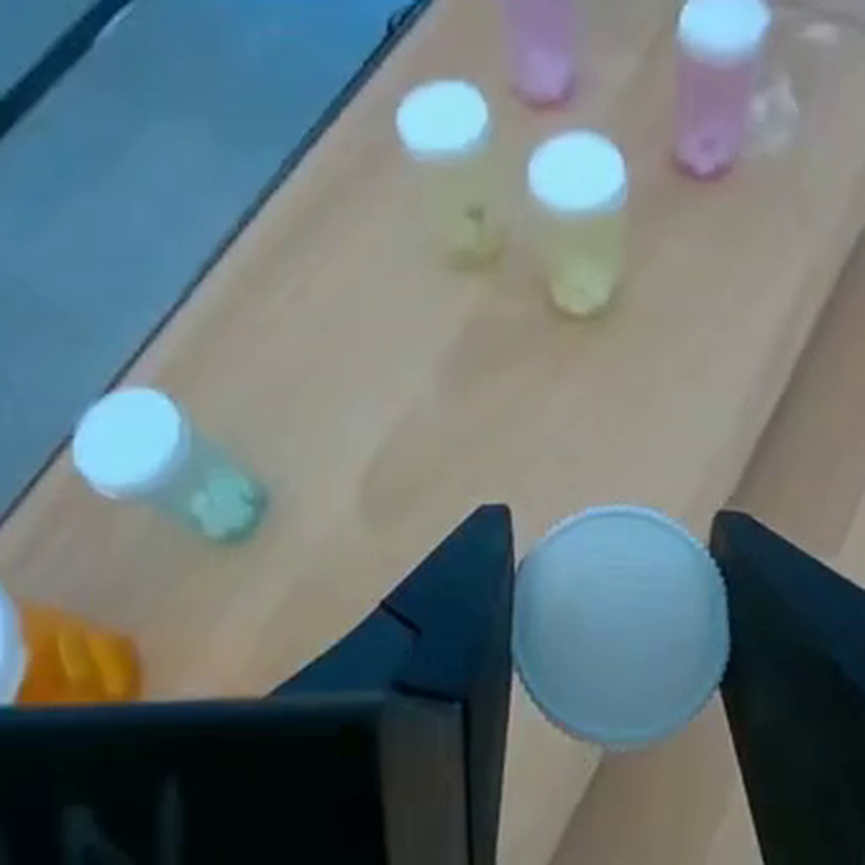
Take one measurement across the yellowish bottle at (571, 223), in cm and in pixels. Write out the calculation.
Real size ≈ 2.4 cm
Endpoints: (538, 223), (623, 223)
Size in pixels = 623 - 538 = 85 px
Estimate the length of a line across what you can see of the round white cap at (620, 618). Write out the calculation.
Real size ≈ 2.7 cm
Endpoints: (620, 507), (620, 748)
Size in pixels = 748 - 507 = 241 px
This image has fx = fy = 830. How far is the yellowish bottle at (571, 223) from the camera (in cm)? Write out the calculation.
Distance = focal length * real size / size in pixels = 830 * 2.4 / 85 = 23.4 cm
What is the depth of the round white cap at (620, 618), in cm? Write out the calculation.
Distance = focal length * real size / size in pixels = 830 * 2.7 / 241 = 9.3 cm
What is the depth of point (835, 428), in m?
0.306
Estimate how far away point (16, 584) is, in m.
0.250
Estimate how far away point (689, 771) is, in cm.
26.2
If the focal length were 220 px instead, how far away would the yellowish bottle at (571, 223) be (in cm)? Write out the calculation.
Distance = focal length * real size / size in pixels = 220 * 2.4 / 85 = 6.2 cm
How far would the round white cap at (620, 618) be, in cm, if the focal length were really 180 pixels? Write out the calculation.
Distance = focal length * real size / size in pixels = 180 * 2.7 / 241 = 2.0 cm
